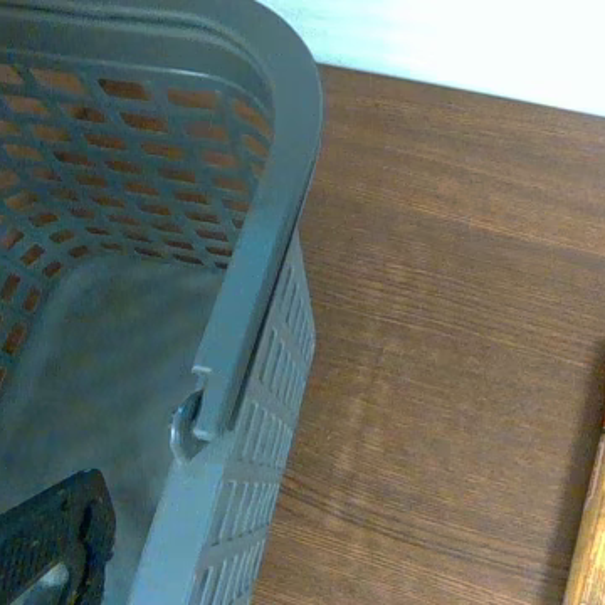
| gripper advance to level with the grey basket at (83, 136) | 25 cm |
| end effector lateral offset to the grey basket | 17 cm to the left |
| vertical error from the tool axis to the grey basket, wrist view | 2 cm up |
